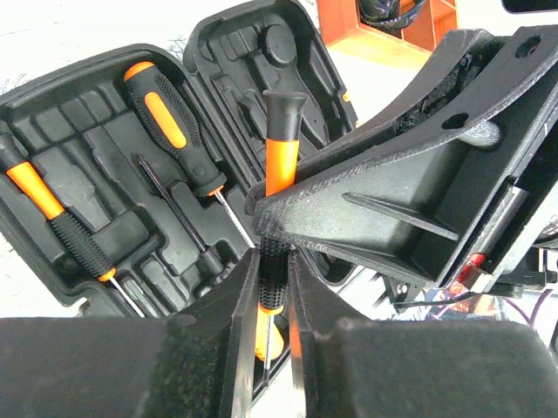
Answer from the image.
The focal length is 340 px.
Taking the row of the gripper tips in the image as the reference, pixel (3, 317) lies below it.
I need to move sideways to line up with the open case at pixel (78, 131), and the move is 122 millimetres left.
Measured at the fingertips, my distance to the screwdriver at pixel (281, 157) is 48 millimetres.
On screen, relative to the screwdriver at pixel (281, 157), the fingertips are lower.
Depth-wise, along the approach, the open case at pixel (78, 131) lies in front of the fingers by 93 millimetres.
